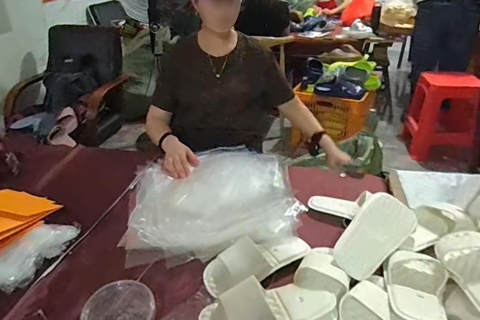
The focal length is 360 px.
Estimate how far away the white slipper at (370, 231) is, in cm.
73.8
